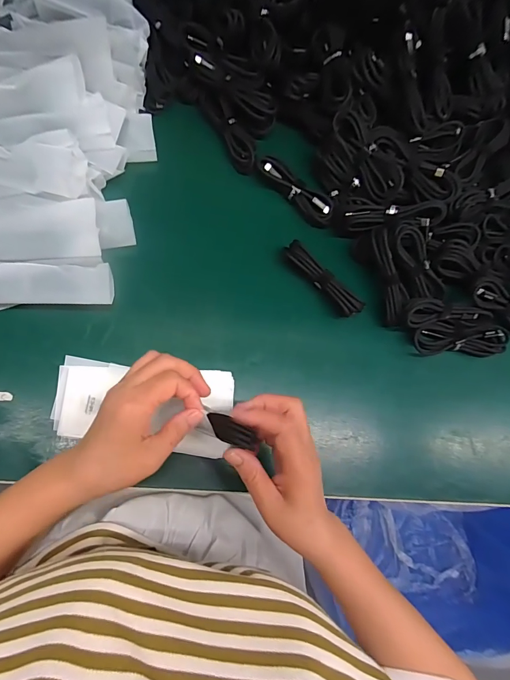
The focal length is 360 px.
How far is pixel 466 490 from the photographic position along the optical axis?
425mm

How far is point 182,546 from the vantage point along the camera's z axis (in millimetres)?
346

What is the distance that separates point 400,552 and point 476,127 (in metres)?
1.167

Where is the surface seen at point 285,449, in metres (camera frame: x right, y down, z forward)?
(0.021, 0.087, 0.280)

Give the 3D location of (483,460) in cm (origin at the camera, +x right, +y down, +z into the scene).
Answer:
(25.8, 14.4, 44.2)

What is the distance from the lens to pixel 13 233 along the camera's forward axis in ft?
1.156

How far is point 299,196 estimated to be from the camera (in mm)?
461

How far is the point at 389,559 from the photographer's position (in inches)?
44.74

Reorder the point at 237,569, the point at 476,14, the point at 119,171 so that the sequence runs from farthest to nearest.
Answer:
the point at 476,14, the point at 119,171, the point at 237,569

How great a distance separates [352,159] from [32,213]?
0.357m

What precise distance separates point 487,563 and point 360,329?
116.0cm

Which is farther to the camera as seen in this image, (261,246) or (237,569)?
(261,246)

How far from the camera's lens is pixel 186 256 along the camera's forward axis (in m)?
0.453

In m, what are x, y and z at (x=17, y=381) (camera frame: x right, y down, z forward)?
(-0.255, 0.046, 0.350)

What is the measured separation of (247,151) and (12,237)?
28.9 cm

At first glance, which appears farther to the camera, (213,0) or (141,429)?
(213,0)

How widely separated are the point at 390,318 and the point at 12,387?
425 mm

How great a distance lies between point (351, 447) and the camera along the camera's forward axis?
0.411m

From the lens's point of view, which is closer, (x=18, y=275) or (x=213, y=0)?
(x=18, y=275)

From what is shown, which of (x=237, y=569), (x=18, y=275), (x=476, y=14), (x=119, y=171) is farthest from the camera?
(x=476, y=14)

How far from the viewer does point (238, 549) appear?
37.7cm

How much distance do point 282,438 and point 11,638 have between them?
20.7 cm

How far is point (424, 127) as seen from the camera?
0.461 meters
